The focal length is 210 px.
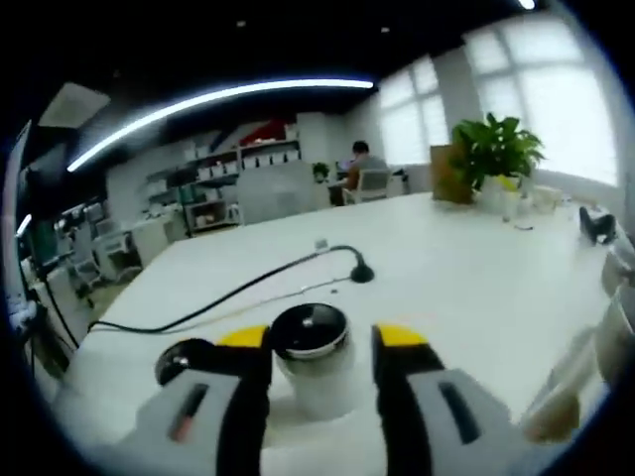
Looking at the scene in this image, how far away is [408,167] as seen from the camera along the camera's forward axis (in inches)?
123.23

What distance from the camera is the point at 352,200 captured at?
2.472m

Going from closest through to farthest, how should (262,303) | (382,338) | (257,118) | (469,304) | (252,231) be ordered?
(382,338), (469,304), (262,303), (252,231), (257,118)

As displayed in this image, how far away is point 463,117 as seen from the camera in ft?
6.142

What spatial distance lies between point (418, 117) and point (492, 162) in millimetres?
2922

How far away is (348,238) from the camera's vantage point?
1.654ft

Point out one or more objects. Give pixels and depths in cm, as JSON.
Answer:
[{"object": "round seasoning bottle", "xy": [314, 359], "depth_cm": 8.2}, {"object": "white table", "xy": [466, 268], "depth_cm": 27.9}]

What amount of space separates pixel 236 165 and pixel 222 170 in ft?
1.186

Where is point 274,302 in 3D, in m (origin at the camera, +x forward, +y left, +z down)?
(0.280, 0.070, 0.096)

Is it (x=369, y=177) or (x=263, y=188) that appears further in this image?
(x=369, y=177)

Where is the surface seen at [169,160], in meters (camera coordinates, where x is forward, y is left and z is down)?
(3.750, 3.736, -1.830)

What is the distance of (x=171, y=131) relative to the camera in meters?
3.571

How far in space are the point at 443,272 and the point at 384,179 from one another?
228.8 centimetres

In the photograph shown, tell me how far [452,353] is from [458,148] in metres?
0.779

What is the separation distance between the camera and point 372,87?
3519 mm

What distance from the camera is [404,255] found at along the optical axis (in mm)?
370

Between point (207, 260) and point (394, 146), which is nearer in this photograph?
point (207, 260)

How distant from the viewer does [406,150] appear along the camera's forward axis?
324.9 centimetres
